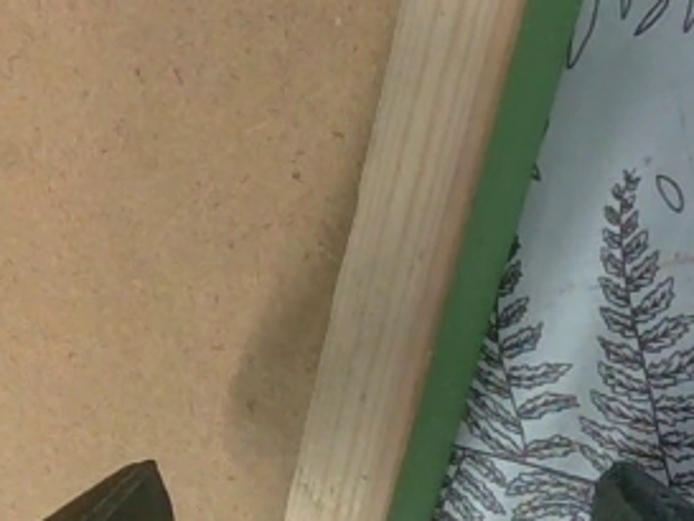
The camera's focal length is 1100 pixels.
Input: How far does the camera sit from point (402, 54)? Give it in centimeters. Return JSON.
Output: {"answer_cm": 14.1}
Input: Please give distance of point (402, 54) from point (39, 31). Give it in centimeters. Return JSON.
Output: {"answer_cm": 6.2}
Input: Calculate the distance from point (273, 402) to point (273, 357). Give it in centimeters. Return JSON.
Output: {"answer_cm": 0.7}
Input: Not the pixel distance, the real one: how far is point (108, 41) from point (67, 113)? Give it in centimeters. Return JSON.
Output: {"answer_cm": 1.4}
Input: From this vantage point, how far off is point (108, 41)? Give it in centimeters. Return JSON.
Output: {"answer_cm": 16.4}
